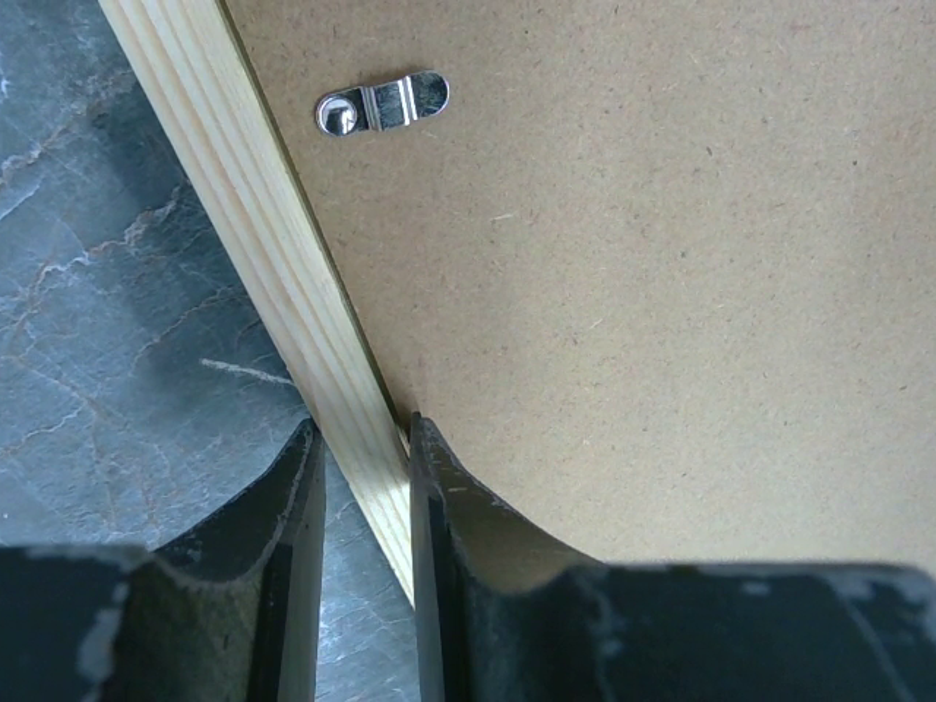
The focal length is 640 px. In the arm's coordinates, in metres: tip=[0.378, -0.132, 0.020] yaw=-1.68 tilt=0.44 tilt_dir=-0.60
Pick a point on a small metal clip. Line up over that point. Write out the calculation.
Small metal clip: pixel (386, 106)
Going straight down, the gripper lands at: (368, 431)
Offset right in the image ≈ 0.004 m
Offset up in the image ≈ 0.072 m
Image right, in the arm's axes = (cos(yaw), sin(yaw)) = (cos(-1.68), sin(-1.68)) = (-0.109, -0.994)
Image up, in the arm's axes = (-sin(yaw), cos(yaw)) = (0.994, -0.109)
Move = offset right · image right + offset up · image up = 0.004 · (-0.109, -0.994) + 0.072 · (0.994, -0.109) = (0.071, -0.012) m
Goal = tip + move = (0.378, -0.132) + (0.071, -0.012) = (0.449, -0.144) m
Length of the move = √(0.071² + (-0.012)²) = 0.072 m
Lined up to begin with (within 0.02 m)? 0.072 ≥ 0.02, so no
